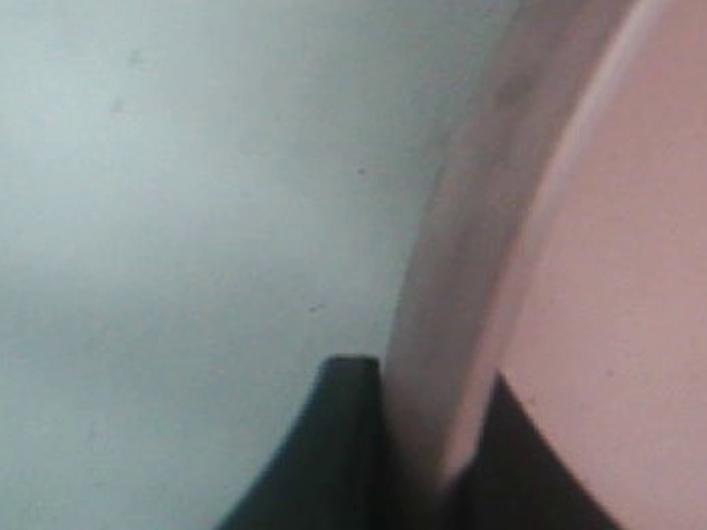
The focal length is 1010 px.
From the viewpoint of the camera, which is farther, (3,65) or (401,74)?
(401,74)

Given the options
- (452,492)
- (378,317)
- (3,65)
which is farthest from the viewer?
(378,317)

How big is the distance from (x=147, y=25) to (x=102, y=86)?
0.58 inches

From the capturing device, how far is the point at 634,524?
5.21 inches

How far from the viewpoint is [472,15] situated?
0.23m

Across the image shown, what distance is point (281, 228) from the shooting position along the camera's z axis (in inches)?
9.03

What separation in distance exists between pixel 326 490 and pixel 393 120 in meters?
0.15

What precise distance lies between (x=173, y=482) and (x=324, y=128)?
0.09 m

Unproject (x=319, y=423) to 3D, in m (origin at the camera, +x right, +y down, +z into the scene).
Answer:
(-0.003, 0.015, 0.100)

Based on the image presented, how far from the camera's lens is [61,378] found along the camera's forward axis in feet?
0.72

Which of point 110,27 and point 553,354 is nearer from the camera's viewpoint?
point 553,354

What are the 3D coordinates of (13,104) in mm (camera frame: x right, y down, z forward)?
(-64, -31, 194)

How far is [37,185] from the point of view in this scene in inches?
7.96

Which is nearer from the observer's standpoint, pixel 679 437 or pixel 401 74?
pixel 679 437

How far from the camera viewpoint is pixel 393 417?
98 millimetres

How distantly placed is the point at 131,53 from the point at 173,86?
0.43 inches

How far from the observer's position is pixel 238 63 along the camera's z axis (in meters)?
0.21

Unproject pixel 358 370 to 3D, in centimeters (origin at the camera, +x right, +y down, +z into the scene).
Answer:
(0.1, 1.1, 11.3)

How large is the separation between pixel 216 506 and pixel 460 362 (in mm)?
176

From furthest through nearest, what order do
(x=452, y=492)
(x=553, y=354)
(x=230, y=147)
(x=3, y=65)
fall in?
1. (x=230, y=147)
2. (x=3, y=65)
3. (x=553, y=354)
4. (x=452, y=492)

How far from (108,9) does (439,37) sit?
0.07 meters

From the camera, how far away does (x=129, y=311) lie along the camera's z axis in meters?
0.22

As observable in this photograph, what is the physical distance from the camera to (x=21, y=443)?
0.22 m
